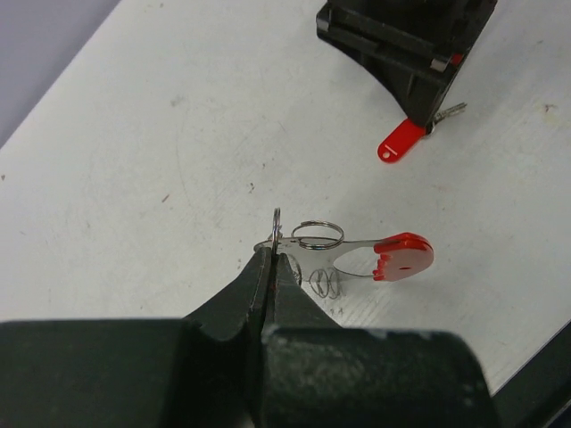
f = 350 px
Depth comparison of the surface at 446,329 and the surface at 385,124: the farther is the surface at 385,124.
The range from the camera to the surface at 287,142 is 0.359 m.
The actual distance between the surface at 487,296 and the surface at 385,124 is close to 0.168 m.
The camera's distance to the surface at 487,296 comes out to 0.254 m.
The depth of the surface at 240,247 is 0.348 m.
